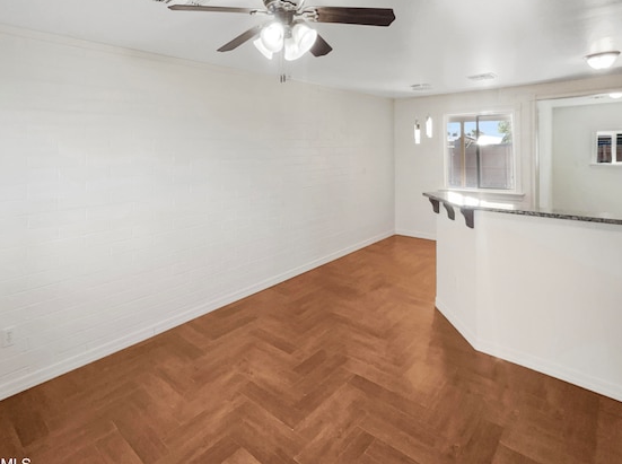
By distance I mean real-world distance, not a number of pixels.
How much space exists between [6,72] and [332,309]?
3.24 m

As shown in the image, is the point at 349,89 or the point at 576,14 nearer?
the point at 576,14

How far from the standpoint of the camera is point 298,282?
177 inches

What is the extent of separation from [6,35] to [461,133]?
19.6ft

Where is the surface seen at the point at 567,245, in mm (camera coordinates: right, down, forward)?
(1718, 88, 2438)

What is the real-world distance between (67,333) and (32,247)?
2.35ft

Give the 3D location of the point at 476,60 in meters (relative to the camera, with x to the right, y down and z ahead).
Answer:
(1.68, -1.74, 3.58)

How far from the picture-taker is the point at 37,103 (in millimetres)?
2416

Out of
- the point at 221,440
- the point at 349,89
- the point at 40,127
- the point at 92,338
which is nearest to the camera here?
the point at 221,440

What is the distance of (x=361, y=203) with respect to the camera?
5.91m

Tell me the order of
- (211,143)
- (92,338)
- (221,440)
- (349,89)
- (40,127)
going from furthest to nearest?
(349,89), (211,143), (92,338), (40,127), (221,440)

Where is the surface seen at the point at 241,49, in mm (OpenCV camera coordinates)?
(-596, -1556, 2955)

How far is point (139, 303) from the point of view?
316cm

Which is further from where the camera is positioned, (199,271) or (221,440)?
(199,271)

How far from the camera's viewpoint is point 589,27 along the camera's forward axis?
2.66 m

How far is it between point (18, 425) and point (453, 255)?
3446 millimetres

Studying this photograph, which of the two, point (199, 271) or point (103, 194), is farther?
point (199, 271)

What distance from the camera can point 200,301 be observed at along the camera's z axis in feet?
11.9

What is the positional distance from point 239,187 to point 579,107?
6.07 meters

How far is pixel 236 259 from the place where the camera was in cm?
394

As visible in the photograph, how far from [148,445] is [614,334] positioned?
2.90 meters

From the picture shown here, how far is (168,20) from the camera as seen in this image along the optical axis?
2294mm

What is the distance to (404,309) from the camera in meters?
3.67
